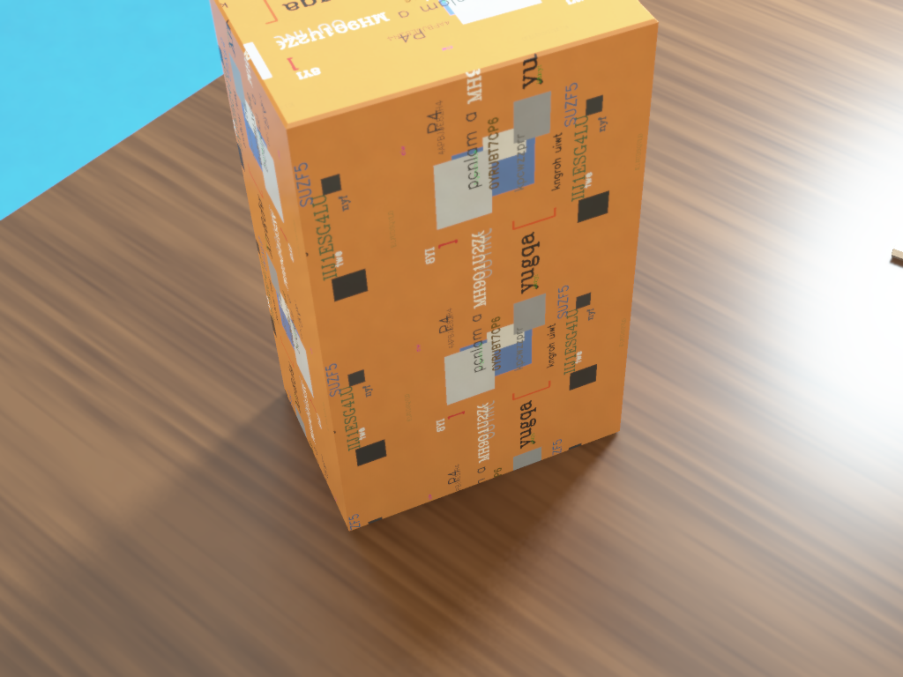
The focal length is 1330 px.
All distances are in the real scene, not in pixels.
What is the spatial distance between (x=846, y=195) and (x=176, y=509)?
0.906 feet

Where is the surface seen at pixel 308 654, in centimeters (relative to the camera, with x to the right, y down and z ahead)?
(-4.1, 9.1, 38.4)

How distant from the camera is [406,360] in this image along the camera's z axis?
36.7cm

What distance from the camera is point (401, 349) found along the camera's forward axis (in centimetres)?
36.3

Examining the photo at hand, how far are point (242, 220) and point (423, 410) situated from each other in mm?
160

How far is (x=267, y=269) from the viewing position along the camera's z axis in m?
0.40

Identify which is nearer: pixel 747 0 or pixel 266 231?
pixel 266 231

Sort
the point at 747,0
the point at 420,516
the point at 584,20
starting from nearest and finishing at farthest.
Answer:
the point at 584,20, the point at 420,516, the point at 747,0

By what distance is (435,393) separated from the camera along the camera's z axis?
382mm

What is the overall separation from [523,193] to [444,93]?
0.141 ft

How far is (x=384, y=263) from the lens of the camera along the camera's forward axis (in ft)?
1.11

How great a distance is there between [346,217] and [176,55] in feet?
5.78

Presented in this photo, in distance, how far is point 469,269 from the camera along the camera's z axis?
1.154 ft

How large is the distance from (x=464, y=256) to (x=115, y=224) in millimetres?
213

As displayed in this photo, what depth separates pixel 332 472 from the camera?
405 millimetres

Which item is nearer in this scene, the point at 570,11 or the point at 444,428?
the point at 570,11

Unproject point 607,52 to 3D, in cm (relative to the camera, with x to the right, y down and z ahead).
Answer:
(3.7, -6.9, 31.9)

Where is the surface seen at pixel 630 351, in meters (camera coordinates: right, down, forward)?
(0.062, 0.004, 0.459)

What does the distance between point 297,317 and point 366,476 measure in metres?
0.06

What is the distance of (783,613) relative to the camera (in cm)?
38.8

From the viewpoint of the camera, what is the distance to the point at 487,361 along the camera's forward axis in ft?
1.25

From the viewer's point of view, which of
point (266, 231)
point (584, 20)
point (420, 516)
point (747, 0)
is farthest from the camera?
point (747, 0)

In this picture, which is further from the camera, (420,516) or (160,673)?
(420,516)
